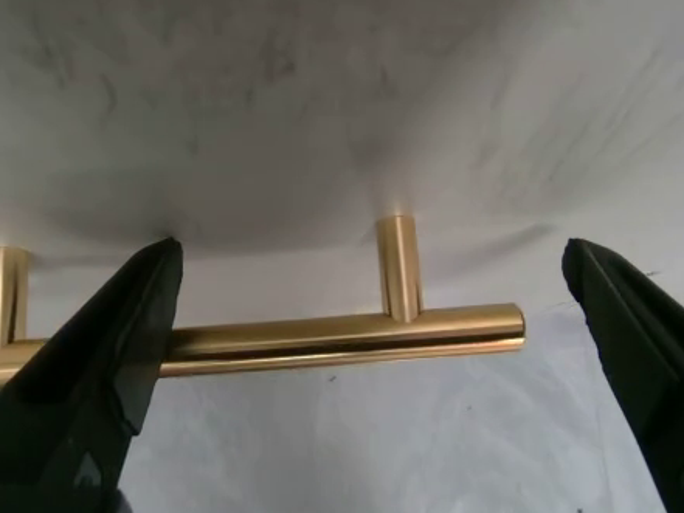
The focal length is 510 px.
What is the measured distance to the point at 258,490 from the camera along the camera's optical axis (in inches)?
19.19

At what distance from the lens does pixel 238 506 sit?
48.4cm

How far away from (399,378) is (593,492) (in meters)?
0.217

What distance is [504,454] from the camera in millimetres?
496

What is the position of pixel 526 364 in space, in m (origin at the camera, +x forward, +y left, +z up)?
(0.513, -0.187, -0.111)

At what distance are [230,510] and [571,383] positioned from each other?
0.359 m

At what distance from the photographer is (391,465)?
49.2cm

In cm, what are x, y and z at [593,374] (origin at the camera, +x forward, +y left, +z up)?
(50.8, -25.3, -11.9)

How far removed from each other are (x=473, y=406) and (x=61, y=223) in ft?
1.493

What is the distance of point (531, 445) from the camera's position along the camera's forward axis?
497 millimetres

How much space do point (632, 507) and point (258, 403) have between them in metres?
0.379

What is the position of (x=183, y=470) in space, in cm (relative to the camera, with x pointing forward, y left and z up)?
(49.3, 15.5, -21.0)

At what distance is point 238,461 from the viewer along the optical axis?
1.622ft

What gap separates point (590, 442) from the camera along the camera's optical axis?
0.498 m

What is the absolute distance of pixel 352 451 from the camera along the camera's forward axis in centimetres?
49.5

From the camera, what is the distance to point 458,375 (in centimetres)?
51.1

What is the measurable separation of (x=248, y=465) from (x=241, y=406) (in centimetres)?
5.7
